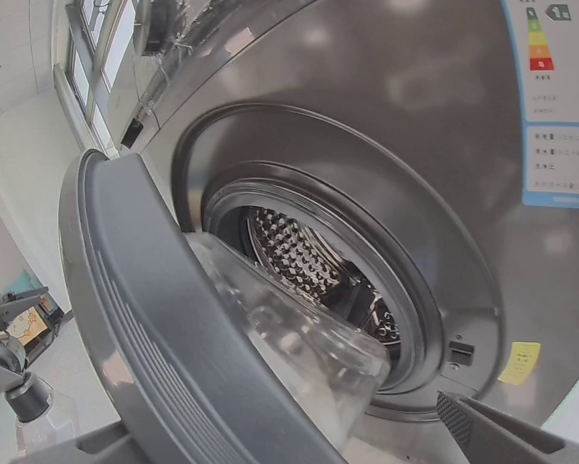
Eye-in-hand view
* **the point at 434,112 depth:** 98 mm
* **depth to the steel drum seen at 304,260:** 617 mm
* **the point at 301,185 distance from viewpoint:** 185 mm
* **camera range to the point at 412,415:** 251 mm
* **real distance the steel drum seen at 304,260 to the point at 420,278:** 467 mm
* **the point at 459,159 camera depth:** 101 mm
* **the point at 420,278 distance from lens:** 154 mm
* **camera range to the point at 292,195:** 196 mm
